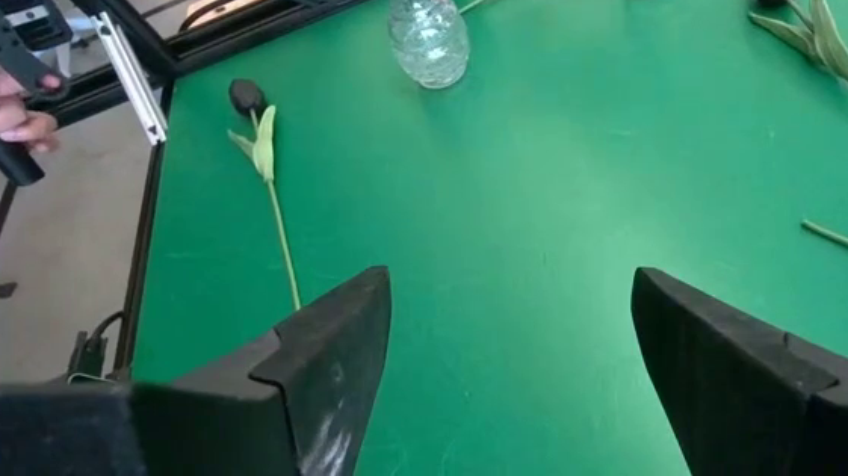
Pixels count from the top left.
- Exercise: find the lateral displacement from the fingertips to the leaf seen at (829, 44).
- Right by 26.9 cm
- Is the leaf seen at (829, 44) higher or lower than the gripper's aim point in the wrist camera, and by what distance?
- Up by 4.1 cm
- Tell me the distance from the viewpoint to the leaf seen at (829, 44).
- 37.6 cm
